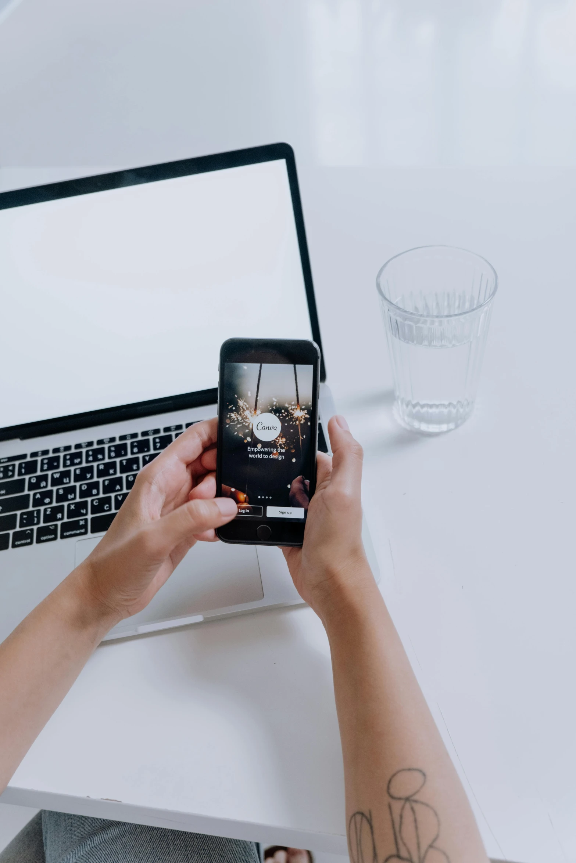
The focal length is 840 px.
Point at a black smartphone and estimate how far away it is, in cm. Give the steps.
Position in the image: (268, 437)
Edges: (264, 544), (269, 340)
Apparent span = sqrt((269 - 264)**2 + (544 - 340)**2) = 204 px
Physical span ~ 13.6 cm
Depth = focal length * physical span / apparent span = 840 * 13.6 / 204 = 56.0 cm
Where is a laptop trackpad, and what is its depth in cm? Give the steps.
Position in the image: (199, 580)
Edges: (77, 564), (258, 576)
Apparent span = sqrt((258 - 77)**2 + (576 - 564)**2) = 181 px
Physical span ~ 12.4 cm
Depth = focal length * physical span / apparent span = 840 * 12.4 / 181 = 57.5 cm
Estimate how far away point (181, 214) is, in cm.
59.5
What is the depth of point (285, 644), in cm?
53.7
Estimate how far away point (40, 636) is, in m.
0.517
